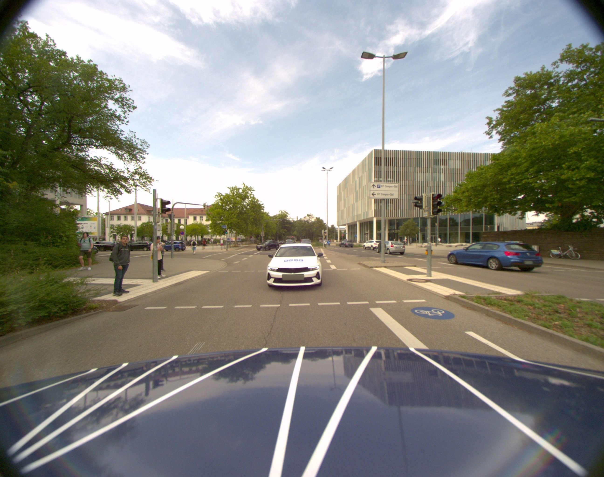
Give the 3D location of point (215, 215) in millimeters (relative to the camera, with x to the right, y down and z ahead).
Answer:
(-14789, -4332, 35958)

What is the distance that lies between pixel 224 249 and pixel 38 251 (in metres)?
24.2

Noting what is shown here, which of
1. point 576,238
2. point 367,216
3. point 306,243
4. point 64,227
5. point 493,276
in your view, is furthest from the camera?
point 367,216

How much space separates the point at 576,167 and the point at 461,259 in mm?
8548

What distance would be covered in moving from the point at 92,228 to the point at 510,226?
9718 cm

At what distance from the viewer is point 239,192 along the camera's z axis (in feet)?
141

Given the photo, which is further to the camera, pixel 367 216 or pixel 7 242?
pixel 367 216

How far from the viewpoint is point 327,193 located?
3852 cm

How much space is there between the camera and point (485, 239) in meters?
22.7

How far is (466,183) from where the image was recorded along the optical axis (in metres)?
21.5

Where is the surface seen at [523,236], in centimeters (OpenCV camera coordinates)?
(2003, -45, 1925)

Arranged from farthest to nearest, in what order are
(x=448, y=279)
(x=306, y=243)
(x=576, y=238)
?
(x=306, y=243) → (x=576, y=238) → (x=448, y=279)

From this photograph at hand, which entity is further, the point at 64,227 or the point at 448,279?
the point at 64,227

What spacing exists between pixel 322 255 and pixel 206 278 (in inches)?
498

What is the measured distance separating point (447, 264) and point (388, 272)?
633 centimetres

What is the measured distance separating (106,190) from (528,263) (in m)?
31.3

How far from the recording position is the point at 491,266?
411 inches

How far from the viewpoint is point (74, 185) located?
16.0 metres

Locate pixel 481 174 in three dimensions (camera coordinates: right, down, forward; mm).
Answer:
(16244, -6068, 19291)

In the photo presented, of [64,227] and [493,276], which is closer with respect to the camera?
[493,276]

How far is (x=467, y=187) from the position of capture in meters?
18.1

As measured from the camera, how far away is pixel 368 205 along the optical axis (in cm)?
6638

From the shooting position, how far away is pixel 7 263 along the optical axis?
26.5 ft
